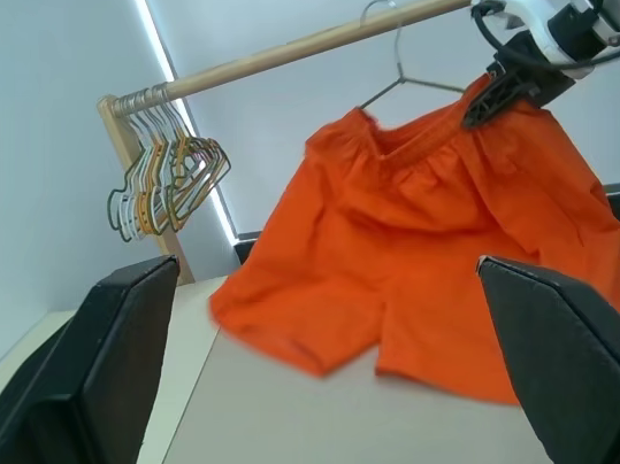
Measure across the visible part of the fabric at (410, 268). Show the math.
Real size ≈ 37.9 cm
Opposite edges: (262, 351), (589, 170)
Size in pixels = √((589 − 262)² + (351 − 170)²) = 374 px
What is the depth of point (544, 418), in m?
0.079
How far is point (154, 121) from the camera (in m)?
0.746
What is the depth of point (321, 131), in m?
0.527
